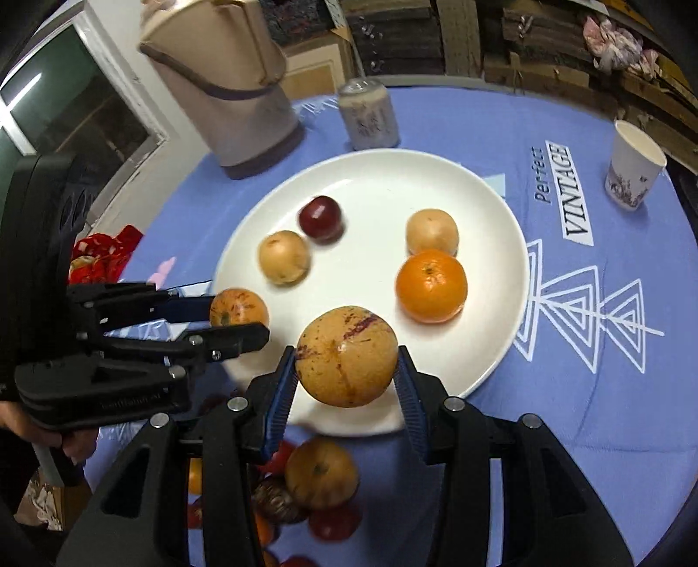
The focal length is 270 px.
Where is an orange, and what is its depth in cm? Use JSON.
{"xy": [430, 284], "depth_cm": 15.2}
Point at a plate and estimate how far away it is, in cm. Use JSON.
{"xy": [379, 188], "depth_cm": 25.5}
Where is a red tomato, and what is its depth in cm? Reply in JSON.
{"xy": [277, 463], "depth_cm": 14.6}
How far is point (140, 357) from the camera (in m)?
0.089
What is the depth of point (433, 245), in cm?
18.1
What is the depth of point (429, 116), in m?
0.318
